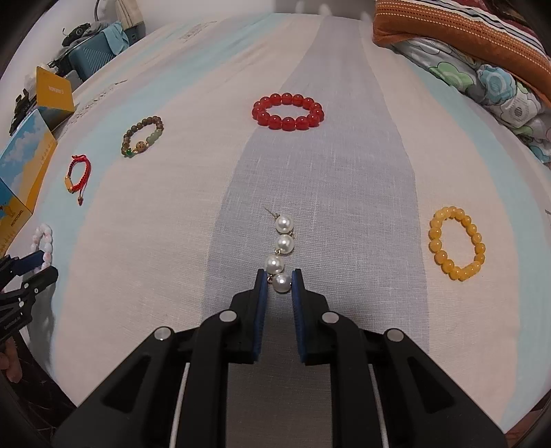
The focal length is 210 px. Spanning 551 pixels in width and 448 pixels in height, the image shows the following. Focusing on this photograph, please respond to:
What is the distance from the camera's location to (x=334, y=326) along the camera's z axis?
0.228ft

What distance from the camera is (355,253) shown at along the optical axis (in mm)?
129

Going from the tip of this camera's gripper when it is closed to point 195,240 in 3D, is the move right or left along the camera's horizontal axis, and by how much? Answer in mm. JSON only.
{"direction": "left", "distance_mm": 59}

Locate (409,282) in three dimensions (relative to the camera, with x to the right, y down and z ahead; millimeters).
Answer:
(85, 38, 119)

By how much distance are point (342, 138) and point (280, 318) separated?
0.536ft

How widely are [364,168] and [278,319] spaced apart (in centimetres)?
13.4

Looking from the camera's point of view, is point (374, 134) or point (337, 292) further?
point (374, 134)

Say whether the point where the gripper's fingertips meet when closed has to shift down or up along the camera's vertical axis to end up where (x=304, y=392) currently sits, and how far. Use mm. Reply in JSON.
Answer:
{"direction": "down", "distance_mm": 57}

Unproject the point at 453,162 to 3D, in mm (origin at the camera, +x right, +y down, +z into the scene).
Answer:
(197, -71, 175)

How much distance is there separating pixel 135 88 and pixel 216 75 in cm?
20.6

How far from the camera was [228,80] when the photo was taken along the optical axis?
0.847 ft

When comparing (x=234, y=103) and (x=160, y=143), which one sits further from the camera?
(x=234, y=103)

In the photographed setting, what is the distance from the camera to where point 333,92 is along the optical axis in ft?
0.774

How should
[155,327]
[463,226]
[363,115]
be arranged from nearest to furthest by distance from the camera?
[155,327]
[463,226]
[363,115]

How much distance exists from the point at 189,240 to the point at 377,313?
12.9 cm

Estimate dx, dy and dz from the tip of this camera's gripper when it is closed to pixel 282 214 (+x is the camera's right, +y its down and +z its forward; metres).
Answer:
(0.000, -0.043, 0.012)

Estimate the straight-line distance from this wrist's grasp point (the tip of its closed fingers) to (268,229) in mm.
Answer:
36

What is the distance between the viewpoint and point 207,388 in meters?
0.041

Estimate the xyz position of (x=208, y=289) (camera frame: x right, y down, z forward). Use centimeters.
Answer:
(-4.4, 3.9, 11.9)

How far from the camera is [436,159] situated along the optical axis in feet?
0.575

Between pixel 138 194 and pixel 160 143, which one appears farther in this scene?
pixel 160 143

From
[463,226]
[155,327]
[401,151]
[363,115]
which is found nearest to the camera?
[155,327]

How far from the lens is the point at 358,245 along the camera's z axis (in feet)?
0.432

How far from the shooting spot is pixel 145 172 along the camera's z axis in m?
0.164

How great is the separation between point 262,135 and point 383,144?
0.386 feet

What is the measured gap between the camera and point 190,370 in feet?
0.153

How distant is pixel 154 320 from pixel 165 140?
172mm
